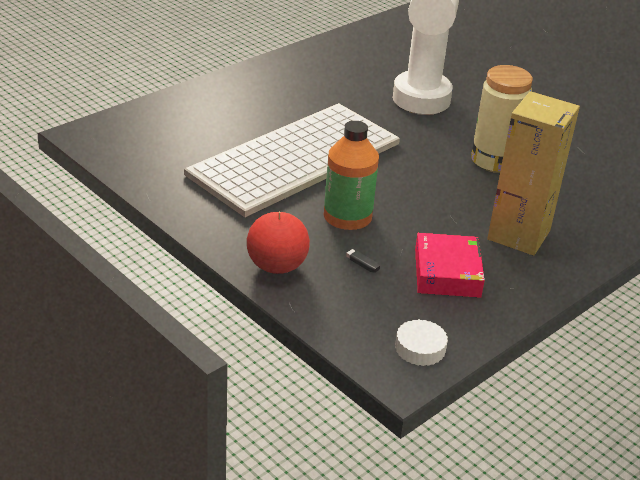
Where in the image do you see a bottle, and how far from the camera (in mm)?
[351, 179], 1348 mm

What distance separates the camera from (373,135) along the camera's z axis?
156.1cm

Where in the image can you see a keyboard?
(280, 160)

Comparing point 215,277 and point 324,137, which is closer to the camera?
point 215,277

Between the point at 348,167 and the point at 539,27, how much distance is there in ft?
2.505

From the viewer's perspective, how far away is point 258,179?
4.750ft

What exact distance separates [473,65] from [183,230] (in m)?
0.676

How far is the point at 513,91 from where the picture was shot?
4.752 ft

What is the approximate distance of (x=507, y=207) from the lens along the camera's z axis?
135.5 centimetres

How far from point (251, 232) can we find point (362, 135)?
0.622 feet

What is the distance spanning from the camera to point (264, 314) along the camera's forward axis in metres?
1.255

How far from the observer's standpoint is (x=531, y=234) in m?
1.359

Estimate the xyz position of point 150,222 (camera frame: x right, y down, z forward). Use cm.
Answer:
(-22.2, -2.3, 138.4)

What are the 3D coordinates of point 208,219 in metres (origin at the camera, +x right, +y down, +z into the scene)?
(-0.147, -0.027, 1.395)

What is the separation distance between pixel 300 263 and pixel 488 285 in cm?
23.7

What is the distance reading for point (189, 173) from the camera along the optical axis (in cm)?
146.0

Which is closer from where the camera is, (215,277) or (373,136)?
(215,277)

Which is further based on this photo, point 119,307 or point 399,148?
point 399,148

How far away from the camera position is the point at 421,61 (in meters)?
1.617
